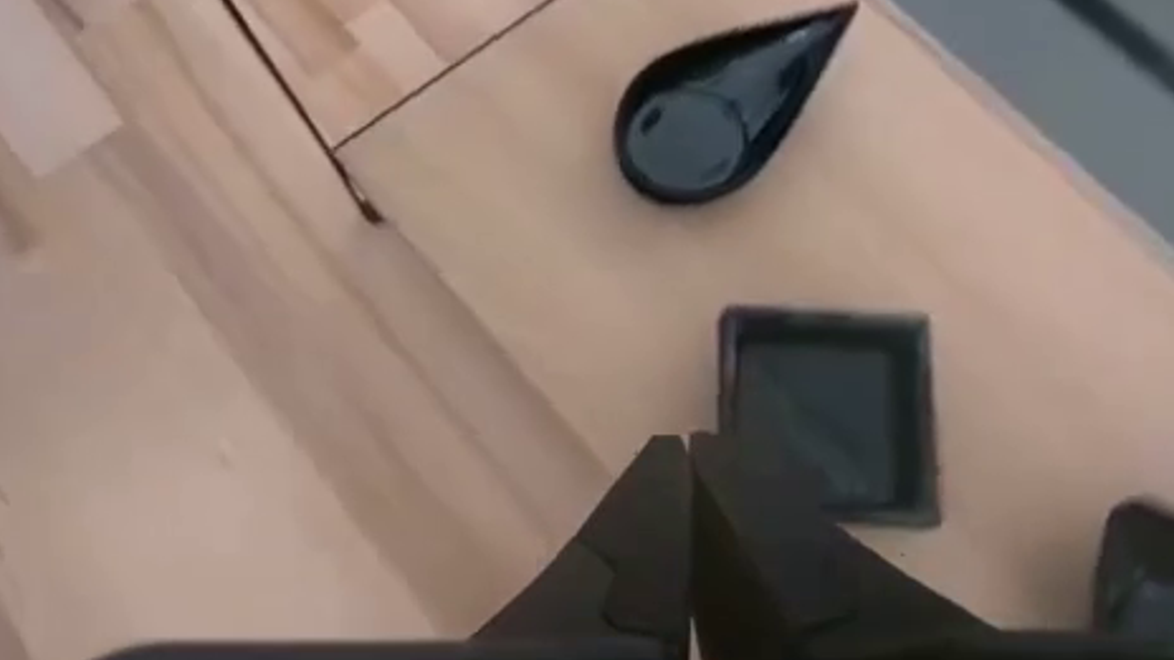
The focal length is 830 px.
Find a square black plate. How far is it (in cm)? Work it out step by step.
Location: (823, 370)
Endpoints: (719, 417), (932, 417)
Apparent size = 932 - 719 = 213 px
True size ~ 6.3 cm
Distance = focal length * true size / apparent size = 830 * 6.3 / 213 = 24.5 cm
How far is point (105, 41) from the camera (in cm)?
34.9
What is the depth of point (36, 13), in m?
0.35
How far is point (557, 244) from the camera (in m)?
0.28
